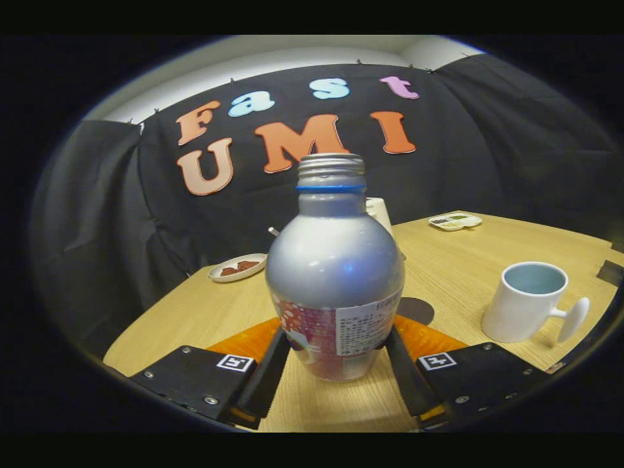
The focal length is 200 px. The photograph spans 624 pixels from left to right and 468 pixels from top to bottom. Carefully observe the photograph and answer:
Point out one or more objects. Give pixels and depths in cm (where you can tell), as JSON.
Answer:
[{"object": "white cup", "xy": [527, 302]}, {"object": "white tray", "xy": [454, 221], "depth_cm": 44.1}, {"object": "wooden table", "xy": [468, 260], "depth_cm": 24.3}, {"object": "silver bottle", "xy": [333, 260], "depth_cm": 7.1}, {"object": "small plate", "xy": [236, 266], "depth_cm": 51.3}, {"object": "orange coaster", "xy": [433, 339], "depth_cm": 7.3}]

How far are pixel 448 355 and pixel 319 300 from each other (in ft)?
0.218

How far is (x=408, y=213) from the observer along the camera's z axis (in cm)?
65.2

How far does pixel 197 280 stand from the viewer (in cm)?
51.2

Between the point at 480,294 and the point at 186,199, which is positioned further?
the point at 186,199

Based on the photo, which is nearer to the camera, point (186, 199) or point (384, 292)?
point (384, 292)

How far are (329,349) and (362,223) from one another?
8.4 centimetres

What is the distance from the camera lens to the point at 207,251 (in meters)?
0.732

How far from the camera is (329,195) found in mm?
78

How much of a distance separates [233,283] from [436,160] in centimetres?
85.7

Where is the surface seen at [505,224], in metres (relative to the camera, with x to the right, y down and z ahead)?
(0.475, -0.042, 0.316)

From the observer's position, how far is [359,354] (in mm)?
83

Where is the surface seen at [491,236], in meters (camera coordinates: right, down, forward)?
(0.373, 0.001, 0.288)

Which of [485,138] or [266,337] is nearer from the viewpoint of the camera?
[266,337]

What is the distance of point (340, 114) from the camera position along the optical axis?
0.567 metres

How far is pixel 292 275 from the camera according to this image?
0.075 metres

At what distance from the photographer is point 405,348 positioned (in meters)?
0.070

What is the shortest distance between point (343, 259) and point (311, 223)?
23 millimetres
